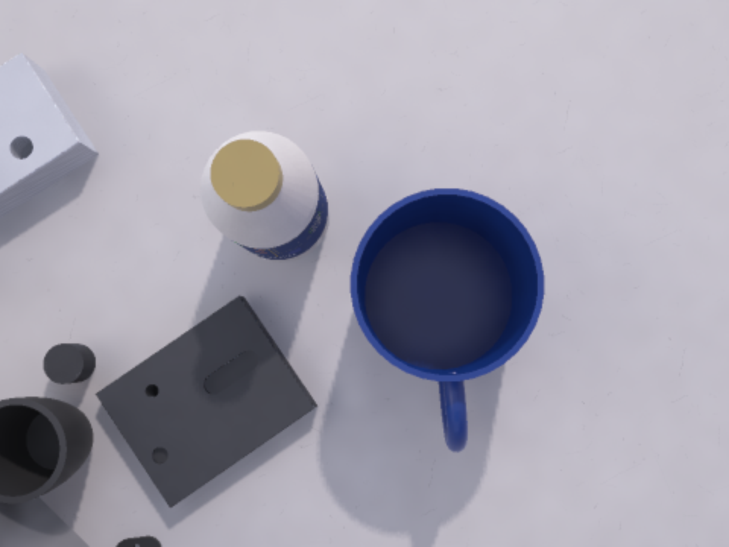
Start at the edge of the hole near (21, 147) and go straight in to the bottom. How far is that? Approximately 16mm
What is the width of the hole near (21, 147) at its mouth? Approximately 13mm
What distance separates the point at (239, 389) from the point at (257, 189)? Approximately 141mm
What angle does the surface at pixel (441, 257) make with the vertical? Approximately 90 deg
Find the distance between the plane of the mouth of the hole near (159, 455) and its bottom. Approximately 4mm
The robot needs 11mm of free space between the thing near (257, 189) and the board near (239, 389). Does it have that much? Yes
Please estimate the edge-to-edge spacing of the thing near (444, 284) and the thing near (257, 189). Approximately 28mm
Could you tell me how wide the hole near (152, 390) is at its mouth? Approximately 7mm
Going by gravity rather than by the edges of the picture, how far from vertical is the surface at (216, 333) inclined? Approximately 90 deg
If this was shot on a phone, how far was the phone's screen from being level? Approximately 5 deg
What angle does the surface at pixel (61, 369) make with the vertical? Approximately 90 deg
